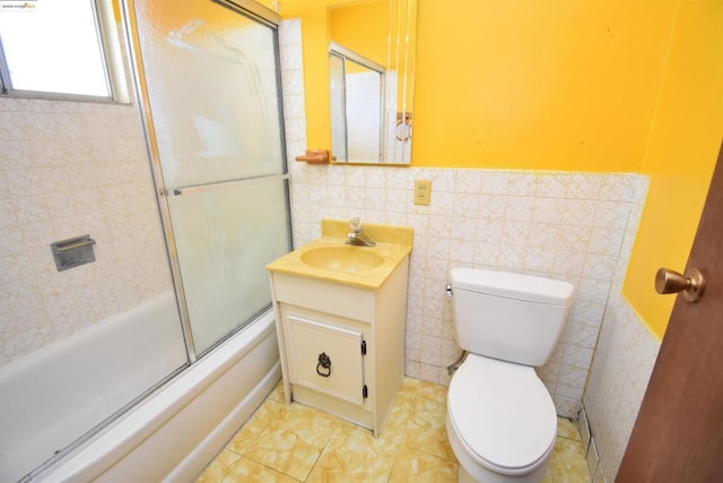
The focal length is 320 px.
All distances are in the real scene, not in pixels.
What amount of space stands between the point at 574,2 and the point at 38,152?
2.10 m

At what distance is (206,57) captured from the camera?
1.32m

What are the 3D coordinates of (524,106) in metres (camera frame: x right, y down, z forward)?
(0.64, -0.53, 1.26)

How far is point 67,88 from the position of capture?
141cm

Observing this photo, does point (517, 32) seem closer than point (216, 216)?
Yes

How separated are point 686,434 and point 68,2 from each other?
94.7 inches

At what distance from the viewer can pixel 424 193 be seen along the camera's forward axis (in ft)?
4.90

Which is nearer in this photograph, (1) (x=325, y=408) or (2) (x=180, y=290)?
(2) (x=180, y=290)

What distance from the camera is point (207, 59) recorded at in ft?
4.36

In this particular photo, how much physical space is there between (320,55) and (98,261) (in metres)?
1.43

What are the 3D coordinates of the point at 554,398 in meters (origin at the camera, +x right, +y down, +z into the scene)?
(0.93, 0.76, 1.55)

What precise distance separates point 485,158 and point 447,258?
1.57ft

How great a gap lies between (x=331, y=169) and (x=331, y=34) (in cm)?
60

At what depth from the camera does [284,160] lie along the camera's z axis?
174cm

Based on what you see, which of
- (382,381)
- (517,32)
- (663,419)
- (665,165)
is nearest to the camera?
(663,419)

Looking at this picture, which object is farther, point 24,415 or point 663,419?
point 24,415

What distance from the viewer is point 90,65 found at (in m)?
1.48

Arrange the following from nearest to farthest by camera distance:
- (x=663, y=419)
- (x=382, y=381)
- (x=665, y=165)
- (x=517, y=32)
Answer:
(x=663, y=419) → (x=665, y=165) → (x=517, y=32) → (x=382, y=381)

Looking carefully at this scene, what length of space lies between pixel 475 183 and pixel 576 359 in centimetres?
92

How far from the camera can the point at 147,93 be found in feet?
3.67

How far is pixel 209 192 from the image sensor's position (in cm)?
140

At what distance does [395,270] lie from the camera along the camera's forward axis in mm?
1422

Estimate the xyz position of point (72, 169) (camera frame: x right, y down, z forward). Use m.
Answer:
(-1.25, -0.31, 1.39)
